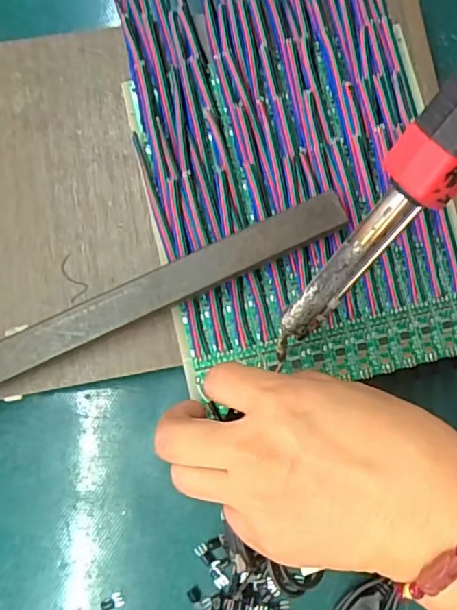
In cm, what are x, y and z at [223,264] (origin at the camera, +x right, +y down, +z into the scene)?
(0.0, -2.1, 28.4)

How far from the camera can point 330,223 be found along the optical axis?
0.279 m

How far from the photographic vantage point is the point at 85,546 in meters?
0.319

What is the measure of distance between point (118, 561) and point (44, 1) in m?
0.351

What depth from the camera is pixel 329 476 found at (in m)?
0.204

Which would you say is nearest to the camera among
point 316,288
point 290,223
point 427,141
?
point 427,141

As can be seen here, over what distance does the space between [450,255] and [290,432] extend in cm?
15.0

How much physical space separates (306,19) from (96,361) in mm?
226

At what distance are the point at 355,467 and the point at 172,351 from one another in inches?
5.14

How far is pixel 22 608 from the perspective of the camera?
1.045ft

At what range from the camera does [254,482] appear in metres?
0.215

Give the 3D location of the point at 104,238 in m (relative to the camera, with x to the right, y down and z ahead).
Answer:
(-0.065, -0.036, 0.313)

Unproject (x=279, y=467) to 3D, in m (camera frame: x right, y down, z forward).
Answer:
(0.021, 0.062, 0.209)

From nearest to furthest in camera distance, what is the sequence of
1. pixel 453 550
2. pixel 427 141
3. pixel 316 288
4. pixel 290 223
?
pixel 453 550
pixel 427 141
pixel 316 288
pixel 290 223

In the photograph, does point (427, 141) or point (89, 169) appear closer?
point (427, 141)

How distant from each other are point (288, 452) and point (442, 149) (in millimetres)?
132

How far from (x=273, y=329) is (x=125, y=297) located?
0.255 ft

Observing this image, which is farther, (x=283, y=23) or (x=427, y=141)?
(x=283, y=23)

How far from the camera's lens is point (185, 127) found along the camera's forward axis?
312mm

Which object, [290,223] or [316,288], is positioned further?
[290,223]

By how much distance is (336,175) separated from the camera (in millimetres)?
301

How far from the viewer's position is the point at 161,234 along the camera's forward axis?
0.307 meters

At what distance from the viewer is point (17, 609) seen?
319mm
